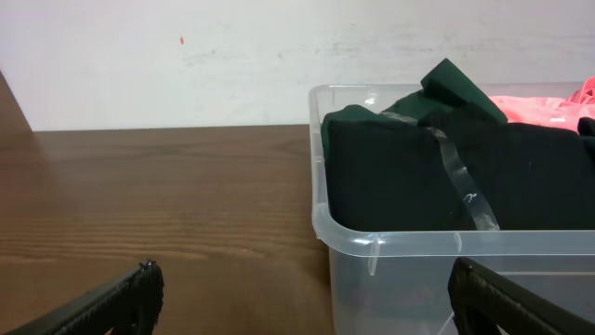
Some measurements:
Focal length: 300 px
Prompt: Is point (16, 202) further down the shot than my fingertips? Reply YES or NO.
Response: NO

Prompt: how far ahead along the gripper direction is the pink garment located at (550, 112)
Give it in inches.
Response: 9.8

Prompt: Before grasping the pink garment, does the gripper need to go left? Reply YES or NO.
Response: NO

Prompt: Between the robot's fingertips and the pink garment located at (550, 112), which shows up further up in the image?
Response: the pink garment located at (550, 112)

